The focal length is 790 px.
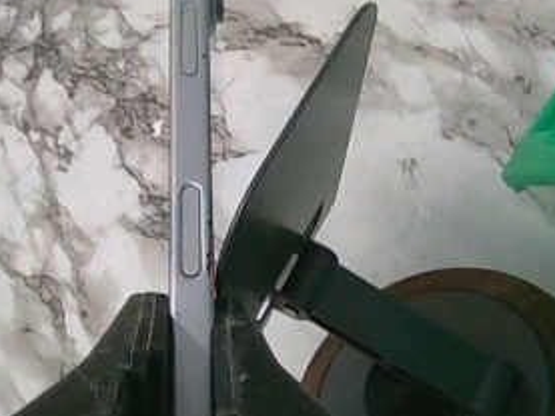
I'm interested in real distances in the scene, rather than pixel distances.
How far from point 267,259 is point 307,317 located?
0.108 ft

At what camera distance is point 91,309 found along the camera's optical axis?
34.4 cm

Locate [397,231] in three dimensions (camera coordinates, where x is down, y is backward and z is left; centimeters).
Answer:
(0.8, -28.1, -4.2)

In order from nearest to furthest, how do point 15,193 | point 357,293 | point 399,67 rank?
point 357,293 < point 399,67 < point 15,193

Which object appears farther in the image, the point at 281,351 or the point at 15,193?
the point at 15,193

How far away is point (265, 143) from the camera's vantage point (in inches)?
12.77

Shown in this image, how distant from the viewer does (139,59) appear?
0.382 metres

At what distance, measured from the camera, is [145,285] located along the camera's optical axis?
33.2 cm

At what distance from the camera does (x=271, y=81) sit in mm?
334

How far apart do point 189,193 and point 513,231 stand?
15.3 cm

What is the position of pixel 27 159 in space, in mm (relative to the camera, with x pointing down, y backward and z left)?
(-26, -402, 131)

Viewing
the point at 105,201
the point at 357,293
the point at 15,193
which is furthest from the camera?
the point at 15,193

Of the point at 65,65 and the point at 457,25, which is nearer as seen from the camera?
the point at 457,25

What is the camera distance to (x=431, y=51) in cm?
29.8

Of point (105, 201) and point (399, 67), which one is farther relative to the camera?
point (105, 201)

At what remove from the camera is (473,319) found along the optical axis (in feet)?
0.816

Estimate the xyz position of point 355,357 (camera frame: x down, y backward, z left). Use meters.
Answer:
(0.049, -0.263, -0.026)

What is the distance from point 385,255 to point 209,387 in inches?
6.56

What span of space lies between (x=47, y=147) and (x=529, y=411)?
10.52 inches

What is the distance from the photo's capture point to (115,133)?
0.373m

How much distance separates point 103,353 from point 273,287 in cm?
10.3

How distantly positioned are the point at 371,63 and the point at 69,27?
19.0cm

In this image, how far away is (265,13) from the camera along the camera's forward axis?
1.140 feet
